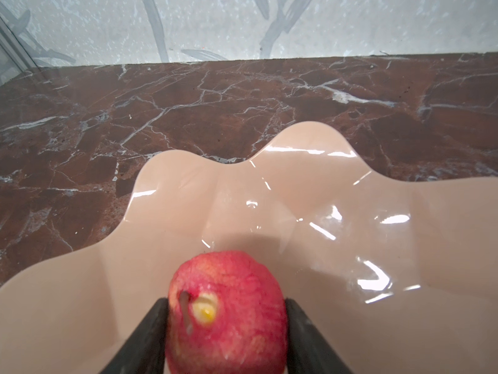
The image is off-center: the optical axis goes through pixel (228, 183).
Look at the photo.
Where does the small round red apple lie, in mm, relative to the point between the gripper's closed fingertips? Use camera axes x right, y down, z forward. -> 3, -10, -20
